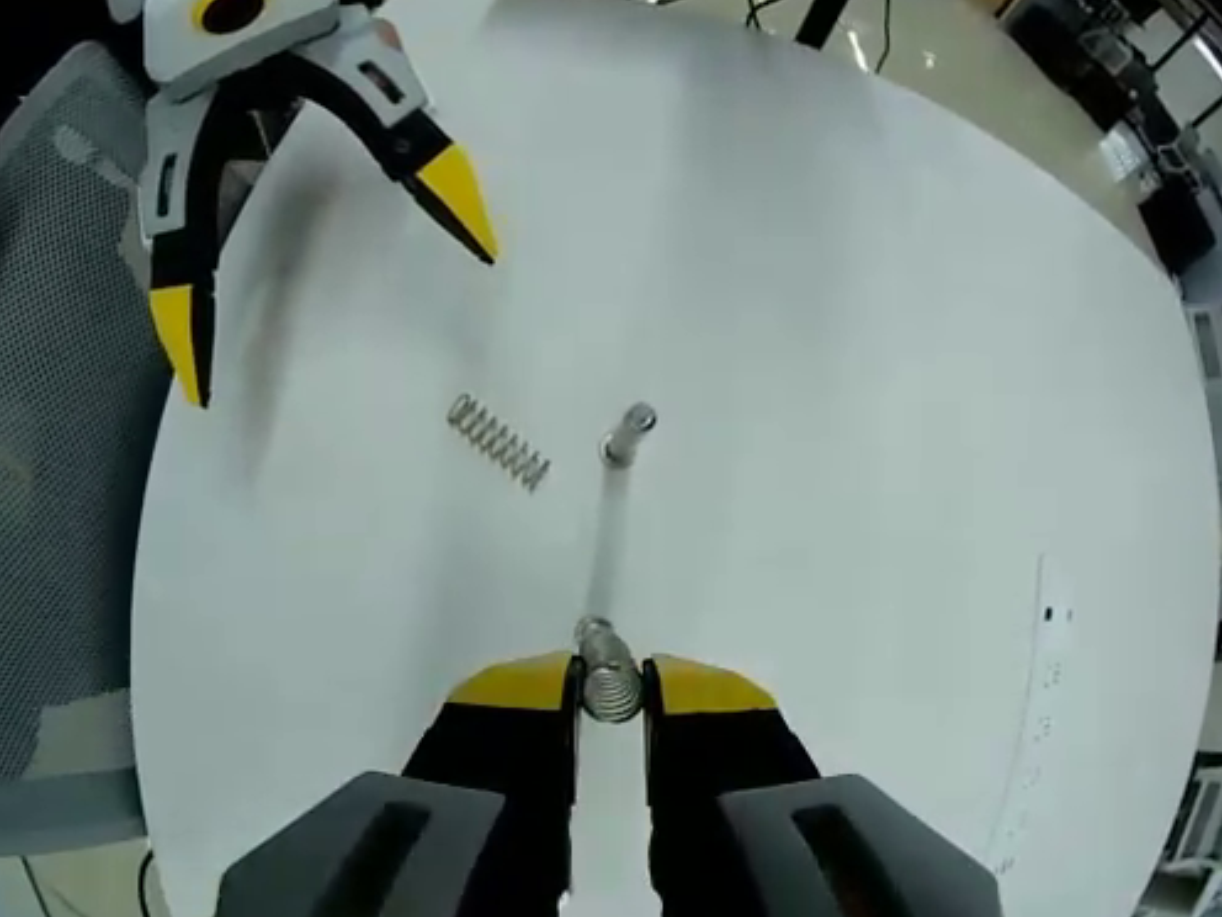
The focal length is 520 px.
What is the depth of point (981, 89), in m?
1.76
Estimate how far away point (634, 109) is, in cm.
30.7
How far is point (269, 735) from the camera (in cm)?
18.7
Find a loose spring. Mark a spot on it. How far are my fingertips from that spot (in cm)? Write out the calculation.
Where the fingertips would meet: pixel (617, 671), depth ≈ 12.5 cm
Loose spring: pixel (498, 442), depth ≈ 23.9 cm
Ahead = object depth - fingertip depth = 23.9 - 12.5 = 11.4 cm
Right of the fingertips ≈ -5.2 cm
Down from the fingertips ≈ -5.7 cm
Total distance = √(ahead² + right² + down²) = √(11.4² + (-5.2)² + (-5.7)²) = 13.8 cm
